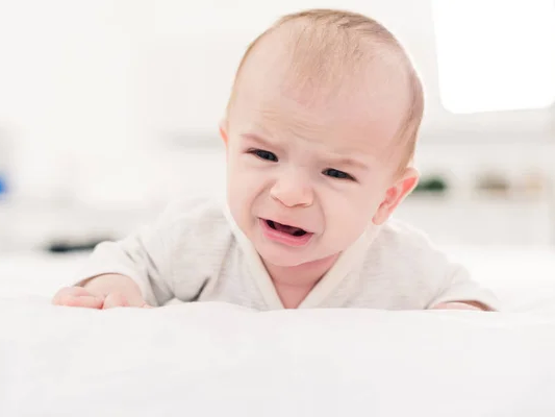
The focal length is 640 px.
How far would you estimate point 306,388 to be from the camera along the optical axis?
434mm

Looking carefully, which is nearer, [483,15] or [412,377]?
[412,377]

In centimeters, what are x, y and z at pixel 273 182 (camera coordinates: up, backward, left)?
(3, -73, 0)

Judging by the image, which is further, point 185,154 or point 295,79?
point 185,154

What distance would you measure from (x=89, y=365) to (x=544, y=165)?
380 cm

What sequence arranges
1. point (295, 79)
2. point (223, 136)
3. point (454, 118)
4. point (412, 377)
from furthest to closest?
point (454, 118) > point (223, 136) > point (295, 79) > point (412, 377)

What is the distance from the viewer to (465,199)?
12.4 feet

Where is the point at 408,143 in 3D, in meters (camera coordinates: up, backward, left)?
(0.08, -0.81, -0.17)

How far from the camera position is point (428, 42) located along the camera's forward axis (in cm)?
383

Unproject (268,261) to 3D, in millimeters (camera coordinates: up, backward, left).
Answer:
(-74, -891, 13)

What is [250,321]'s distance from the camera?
0.52m

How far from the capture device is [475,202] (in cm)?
379

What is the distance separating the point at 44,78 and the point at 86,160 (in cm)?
59

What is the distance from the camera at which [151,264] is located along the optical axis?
96 cm

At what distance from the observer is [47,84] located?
4.05 meters

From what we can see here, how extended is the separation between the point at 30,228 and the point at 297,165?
347 cm

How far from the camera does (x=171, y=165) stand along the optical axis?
406 cm

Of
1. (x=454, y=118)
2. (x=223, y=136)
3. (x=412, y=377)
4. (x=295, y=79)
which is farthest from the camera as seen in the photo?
(x=454, y=118)

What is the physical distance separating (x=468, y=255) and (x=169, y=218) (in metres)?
1.20

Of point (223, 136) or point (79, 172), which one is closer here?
point (223, 136)

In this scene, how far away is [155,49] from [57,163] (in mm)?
952

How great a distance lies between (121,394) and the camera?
425 millimetres

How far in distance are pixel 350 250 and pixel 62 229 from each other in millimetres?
3200
